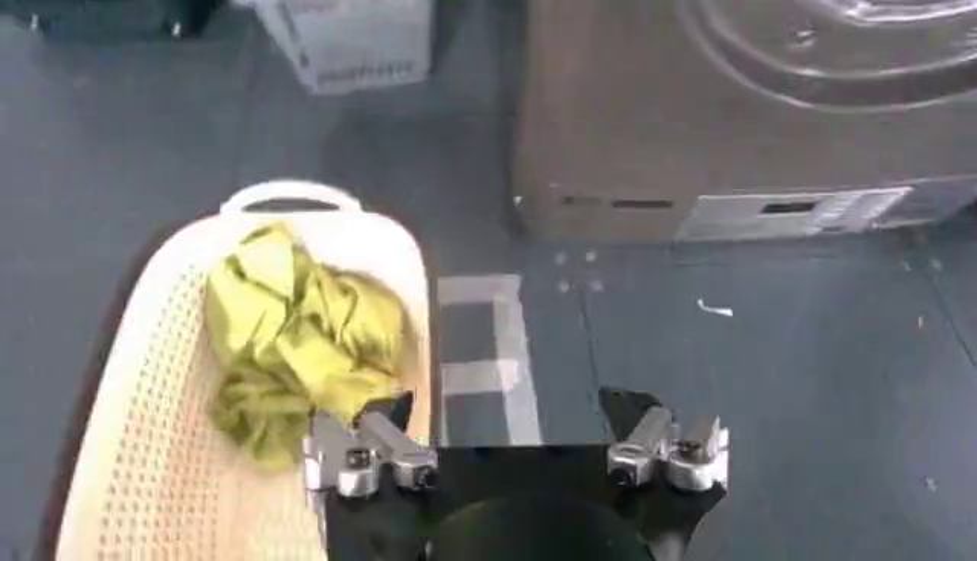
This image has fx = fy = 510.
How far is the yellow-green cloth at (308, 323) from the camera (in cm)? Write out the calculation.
Actual span ≈ 21.8 cm
Edge pixels: (212, 387), (376, 280)
Span in pixels = √((376 - 212)² + (387 - 280)²) = 196 px
Distance = focal length · actual span / span in pixels = 510 · 21.8 / 196 = 56.7 cm
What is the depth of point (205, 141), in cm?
78.7
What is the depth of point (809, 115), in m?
0.514
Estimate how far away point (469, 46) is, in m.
0.902
